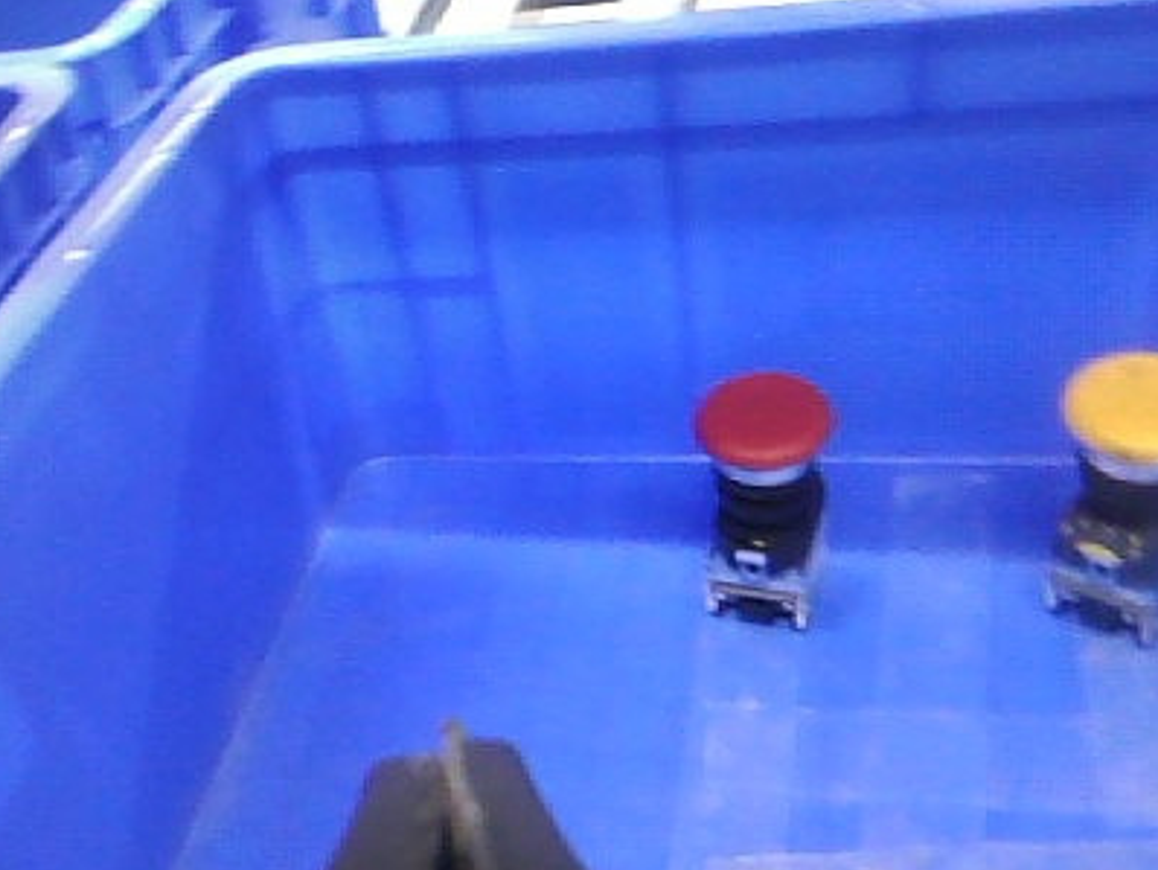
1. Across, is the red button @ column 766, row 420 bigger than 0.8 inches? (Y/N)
Y.
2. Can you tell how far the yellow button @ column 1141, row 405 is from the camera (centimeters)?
37.1 centimeters.
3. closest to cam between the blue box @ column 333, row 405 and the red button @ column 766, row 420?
The red button.
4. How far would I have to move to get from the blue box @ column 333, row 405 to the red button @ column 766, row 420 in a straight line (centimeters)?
17.1 centimeters.
